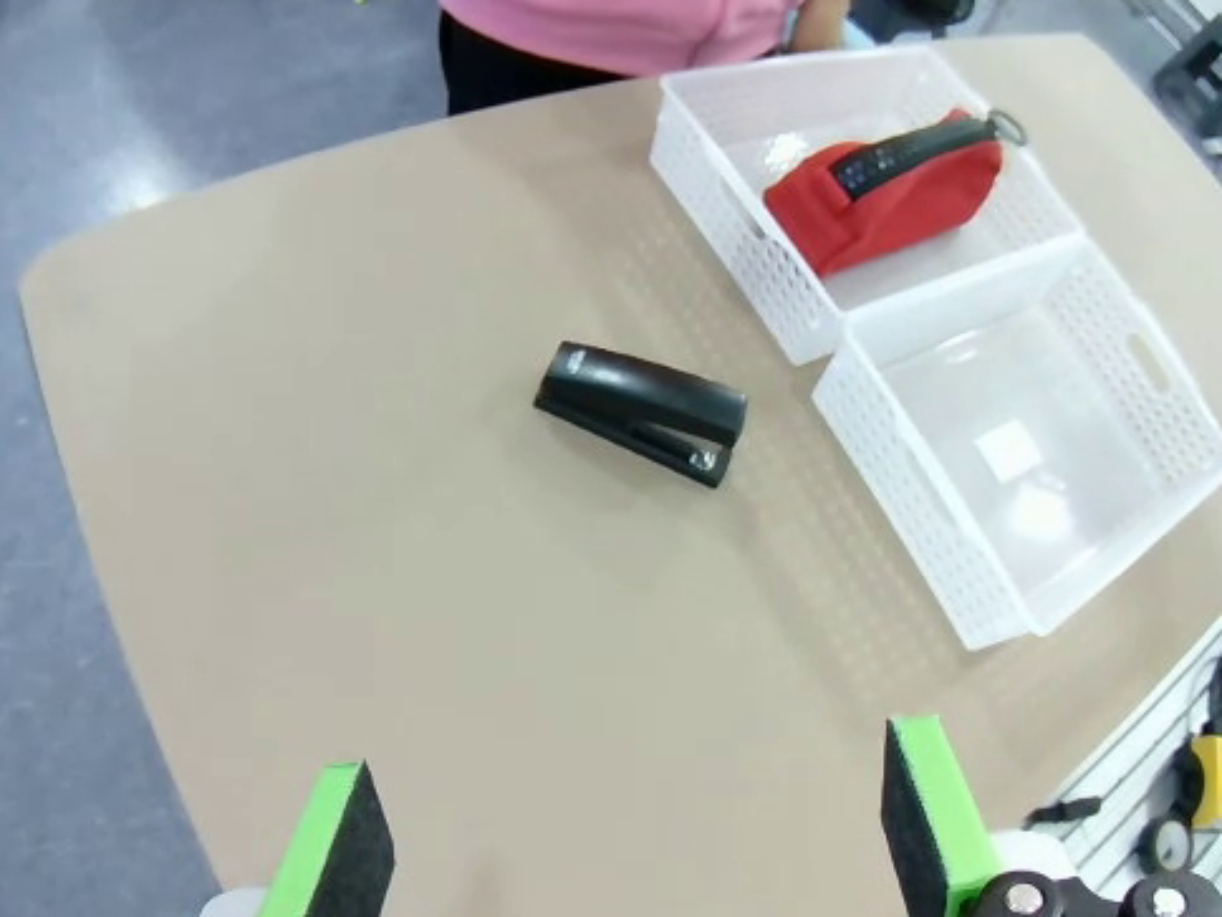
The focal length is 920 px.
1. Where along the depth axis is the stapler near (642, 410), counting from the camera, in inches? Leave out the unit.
19.6
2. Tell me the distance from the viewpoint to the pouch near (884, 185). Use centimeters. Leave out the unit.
53.7
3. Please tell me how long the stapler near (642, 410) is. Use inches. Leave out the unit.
4.4
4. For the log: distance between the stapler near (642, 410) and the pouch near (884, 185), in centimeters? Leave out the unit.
23.0
